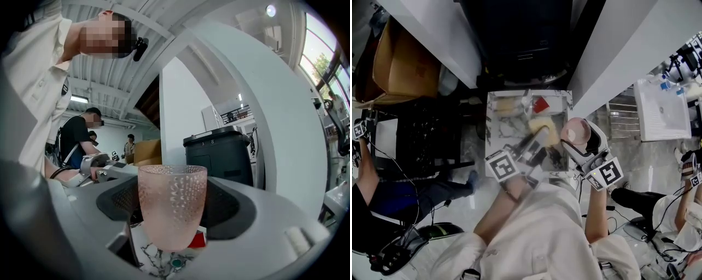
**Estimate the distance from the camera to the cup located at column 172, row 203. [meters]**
0.06 m.

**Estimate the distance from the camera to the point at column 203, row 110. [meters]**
1.91 m.

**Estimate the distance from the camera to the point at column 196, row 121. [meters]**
1.57 m.

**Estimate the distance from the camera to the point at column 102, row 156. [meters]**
0.16 m.

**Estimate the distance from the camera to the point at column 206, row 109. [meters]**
1.84 m.

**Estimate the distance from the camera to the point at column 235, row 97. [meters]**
4.36 m.

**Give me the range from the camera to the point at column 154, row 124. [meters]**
2.78 m.

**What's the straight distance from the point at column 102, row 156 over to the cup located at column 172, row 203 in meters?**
0.20 m.

